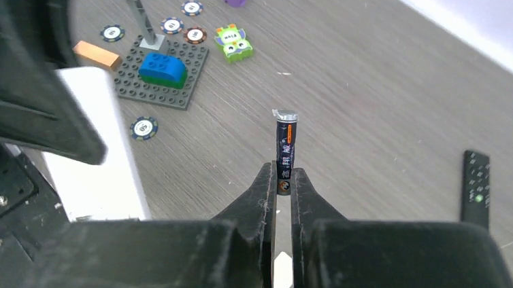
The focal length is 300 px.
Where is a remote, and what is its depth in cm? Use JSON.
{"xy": [475, 202], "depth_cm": 43.5}
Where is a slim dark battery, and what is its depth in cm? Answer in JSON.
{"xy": [287, 117], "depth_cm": 13.2}
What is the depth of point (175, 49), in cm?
50.3
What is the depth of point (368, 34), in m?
0.58
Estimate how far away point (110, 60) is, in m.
0.48
